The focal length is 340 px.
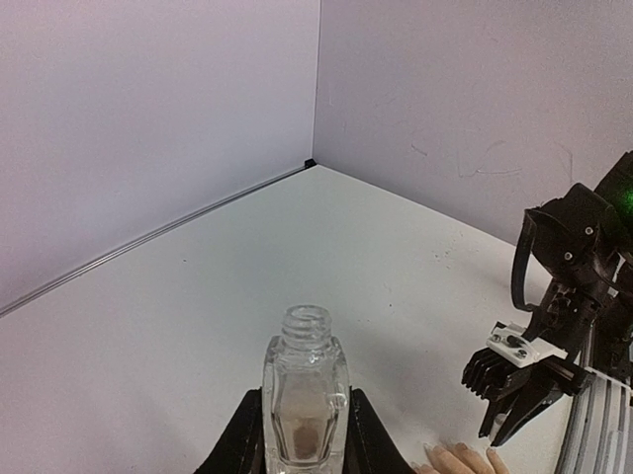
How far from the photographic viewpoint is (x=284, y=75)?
0.737 m

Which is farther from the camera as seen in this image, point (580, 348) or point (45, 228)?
point (45, 228)

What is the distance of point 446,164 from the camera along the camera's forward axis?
27.09 inches

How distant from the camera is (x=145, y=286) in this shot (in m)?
0.474

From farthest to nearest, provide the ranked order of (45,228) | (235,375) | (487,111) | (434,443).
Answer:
(487,111), (45,228), (235,375), (434,443)

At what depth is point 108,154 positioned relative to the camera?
1.637 ft

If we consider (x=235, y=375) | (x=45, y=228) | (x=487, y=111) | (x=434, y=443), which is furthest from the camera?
(x=487, y=111)

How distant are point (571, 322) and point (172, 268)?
0.531 meters

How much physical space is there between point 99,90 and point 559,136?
32.11 inches

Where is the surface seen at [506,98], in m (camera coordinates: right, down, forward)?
(0.385, -0.257, 0.540)

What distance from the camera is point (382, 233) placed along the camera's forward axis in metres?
0.626

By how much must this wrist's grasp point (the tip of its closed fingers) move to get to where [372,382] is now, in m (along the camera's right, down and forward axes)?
(0.074, 0.124, 0.265)

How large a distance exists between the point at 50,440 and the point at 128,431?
0.102 metres

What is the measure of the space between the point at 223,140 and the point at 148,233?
24.7cm

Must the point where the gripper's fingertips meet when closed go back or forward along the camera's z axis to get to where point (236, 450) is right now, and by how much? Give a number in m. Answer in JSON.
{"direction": "back", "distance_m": 0.033}

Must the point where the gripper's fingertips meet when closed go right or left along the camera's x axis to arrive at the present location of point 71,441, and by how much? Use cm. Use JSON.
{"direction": "left", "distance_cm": 25.9}

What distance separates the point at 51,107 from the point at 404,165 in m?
0.723

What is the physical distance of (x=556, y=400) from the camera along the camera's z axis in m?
0.221

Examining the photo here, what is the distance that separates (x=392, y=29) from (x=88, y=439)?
87.4cm

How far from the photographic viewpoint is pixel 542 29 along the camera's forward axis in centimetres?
43.4

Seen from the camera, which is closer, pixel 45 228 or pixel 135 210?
pixel 45 228

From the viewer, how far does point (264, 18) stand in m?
0.619

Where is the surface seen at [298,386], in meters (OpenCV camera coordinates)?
(-0.002, 0.039, 0.078)

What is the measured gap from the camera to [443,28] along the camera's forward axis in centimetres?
56.0

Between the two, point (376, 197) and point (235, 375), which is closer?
point (235, 375)

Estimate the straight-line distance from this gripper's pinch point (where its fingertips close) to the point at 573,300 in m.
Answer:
0.250

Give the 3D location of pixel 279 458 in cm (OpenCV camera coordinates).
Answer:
(-0.6, 5.0, 6.2)
